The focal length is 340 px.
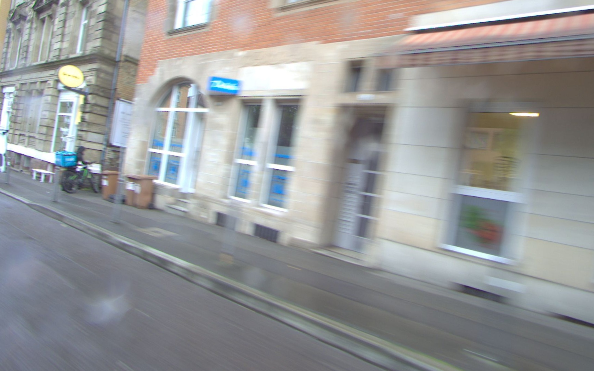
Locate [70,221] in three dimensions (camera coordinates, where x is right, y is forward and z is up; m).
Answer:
(-4.75, 7.25, -0.73)

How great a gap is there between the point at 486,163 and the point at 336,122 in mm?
4321

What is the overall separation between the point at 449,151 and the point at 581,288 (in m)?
2.35

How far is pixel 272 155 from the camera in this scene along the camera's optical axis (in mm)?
7780

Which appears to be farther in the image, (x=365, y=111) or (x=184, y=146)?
(x=184, y=146)

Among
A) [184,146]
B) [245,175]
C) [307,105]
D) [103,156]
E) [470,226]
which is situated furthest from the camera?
[103,156]

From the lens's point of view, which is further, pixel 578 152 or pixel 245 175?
pixel 245 175

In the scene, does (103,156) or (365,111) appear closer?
(365,111)

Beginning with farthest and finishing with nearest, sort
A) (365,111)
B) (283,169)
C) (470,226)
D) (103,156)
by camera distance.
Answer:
(103,156) > (283,169) > (365,111) > (470,226)

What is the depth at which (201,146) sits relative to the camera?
398 inches

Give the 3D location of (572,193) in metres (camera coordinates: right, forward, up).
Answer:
(3.53, 4.21, -0.09)

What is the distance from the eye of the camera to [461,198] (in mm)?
5234

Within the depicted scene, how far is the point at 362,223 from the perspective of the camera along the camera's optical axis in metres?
8.03

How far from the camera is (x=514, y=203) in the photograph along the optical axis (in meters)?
4.74

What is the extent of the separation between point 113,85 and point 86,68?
126cm

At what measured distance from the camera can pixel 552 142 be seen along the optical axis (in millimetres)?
4367

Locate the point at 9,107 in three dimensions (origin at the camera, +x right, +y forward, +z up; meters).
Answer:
(-17.18, 20.87, 4.51)

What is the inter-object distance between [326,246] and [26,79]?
1977 cm

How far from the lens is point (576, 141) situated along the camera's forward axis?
13.8ft

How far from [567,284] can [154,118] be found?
36.2ft

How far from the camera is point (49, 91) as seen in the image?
52.5 feet

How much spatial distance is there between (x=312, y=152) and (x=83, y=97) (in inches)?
450

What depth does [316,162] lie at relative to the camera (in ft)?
21.9
